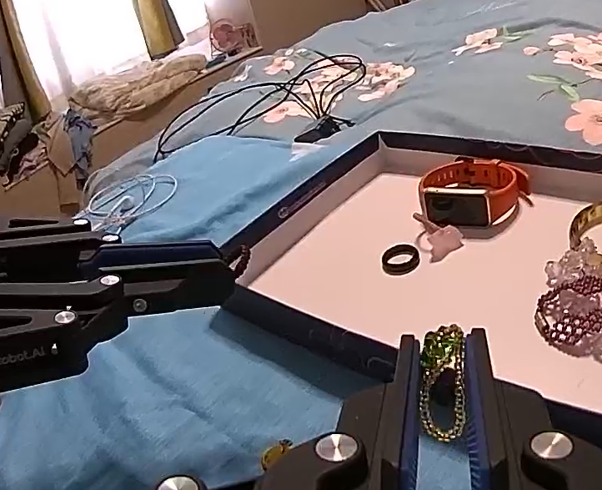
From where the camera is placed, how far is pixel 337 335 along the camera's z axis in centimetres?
23.2

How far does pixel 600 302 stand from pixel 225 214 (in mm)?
296

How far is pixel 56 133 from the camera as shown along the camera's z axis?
1.990 metres

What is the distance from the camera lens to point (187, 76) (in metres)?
2.312

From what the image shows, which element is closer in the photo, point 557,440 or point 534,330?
point 557,440

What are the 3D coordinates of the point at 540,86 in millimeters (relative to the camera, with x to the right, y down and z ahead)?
(284, -195, 552)

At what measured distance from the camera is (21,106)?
201.1 centimetres

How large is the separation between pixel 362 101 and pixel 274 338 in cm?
69.4

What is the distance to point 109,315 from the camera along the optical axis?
0.165m

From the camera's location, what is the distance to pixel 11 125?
1.900 m

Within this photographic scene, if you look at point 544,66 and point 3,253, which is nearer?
point 3,253

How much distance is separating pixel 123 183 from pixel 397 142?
1.108ft

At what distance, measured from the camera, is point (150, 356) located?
11.94 inches

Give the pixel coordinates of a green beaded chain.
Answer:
(442, 386)

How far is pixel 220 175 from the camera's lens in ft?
1.625

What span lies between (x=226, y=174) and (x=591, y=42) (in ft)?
1.967

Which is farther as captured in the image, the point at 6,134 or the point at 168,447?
the point at 6,134

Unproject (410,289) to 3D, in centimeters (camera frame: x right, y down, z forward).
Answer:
(6.0, 2.5, 27.9)
